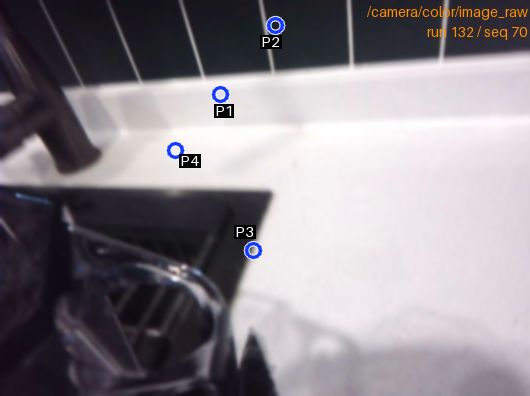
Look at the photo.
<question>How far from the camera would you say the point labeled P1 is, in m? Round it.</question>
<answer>0.40 m, roughly.</answer>
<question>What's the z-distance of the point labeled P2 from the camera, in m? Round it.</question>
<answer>It's roughly 0.34 m from the lens.</answer>
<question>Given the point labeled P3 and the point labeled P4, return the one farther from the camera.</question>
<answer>The more distant is the point labeled P4.</answer>
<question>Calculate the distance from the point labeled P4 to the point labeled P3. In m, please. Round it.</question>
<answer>About 0.19 m, straight-line.</answer>
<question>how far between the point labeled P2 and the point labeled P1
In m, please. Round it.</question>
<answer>Around 0.09 m.</answer>
